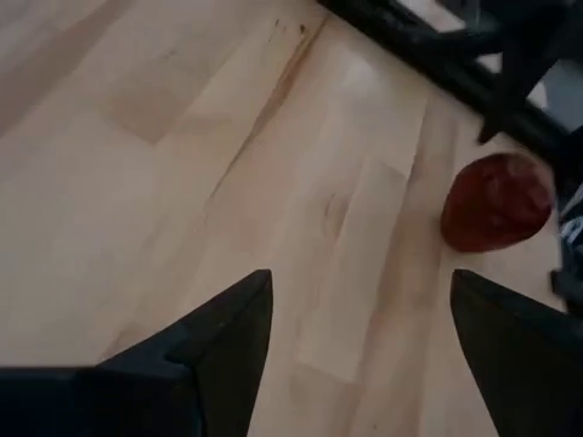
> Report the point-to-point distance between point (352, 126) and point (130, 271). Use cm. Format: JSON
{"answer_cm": 22.0}
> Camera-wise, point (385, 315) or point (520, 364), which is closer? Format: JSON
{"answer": "point (520, 364)"}
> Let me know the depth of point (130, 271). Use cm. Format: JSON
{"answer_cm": 22.4}
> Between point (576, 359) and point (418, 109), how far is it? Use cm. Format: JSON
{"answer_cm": 38.1}
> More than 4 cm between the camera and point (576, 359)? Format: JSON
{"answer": true}
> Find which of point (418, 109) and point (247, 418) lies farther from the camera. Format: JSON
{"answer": "point (418, 109)"}
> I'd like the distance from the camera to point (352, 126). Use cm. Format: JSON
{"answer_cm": 34.9}
